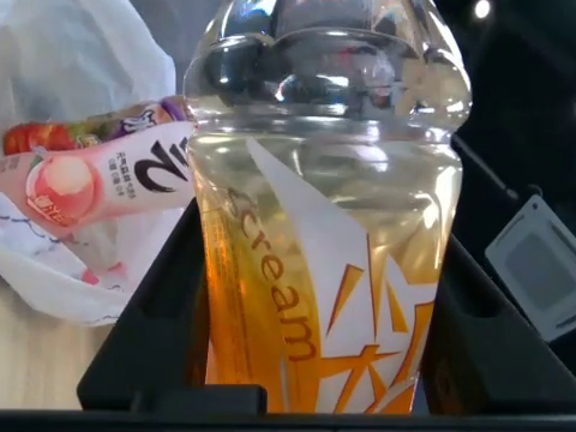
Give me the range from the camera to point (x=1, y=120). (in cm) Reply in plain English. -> It's roughly 35.6 cm from the lens.
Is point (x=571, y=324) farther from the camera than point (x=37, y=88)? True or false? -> true
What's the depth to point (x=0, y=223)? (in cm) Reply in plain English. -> Somewhere near 25.4 cm.
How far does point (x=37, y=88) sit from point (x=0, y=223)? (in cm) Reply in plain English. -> About 22.5 cm.
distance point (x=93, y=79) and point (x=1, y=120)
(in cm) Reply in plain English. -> 11.4 cm
